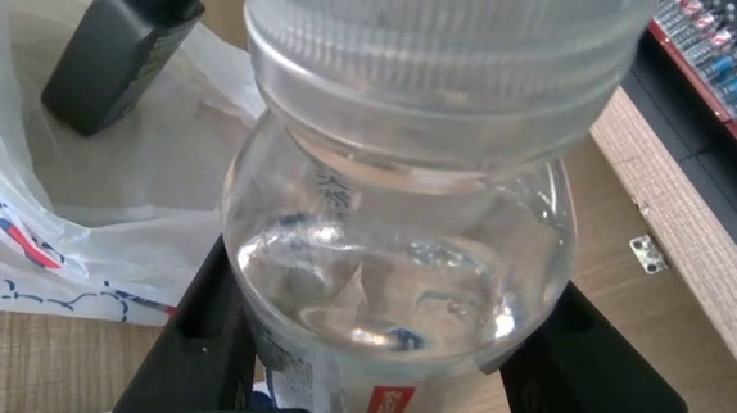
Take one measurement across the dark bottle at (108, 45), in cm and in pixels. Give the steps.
Real size ≈ 5.4 cm
Opposite edges: (79, 24), (153, 78)
Apparent size = √((153 - 79)² + (78 - 24)²) = 92 px
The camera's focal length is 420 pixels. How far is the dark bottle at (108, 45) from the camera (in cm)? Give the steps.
Distance from the camera = focal length · real size / apparent size = 420 · 5.4 / 92 = 24.7 cm
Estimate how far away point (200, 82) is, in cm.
33.7
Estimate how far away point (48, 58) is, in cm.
27.9
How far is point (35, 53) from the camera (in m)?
0.274
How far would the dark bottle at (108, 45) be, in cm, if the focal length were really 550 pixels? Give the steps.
Distance from the camera = focal length · real size / apparent size = 550 · 5.4 / 92 = 32.3 cm
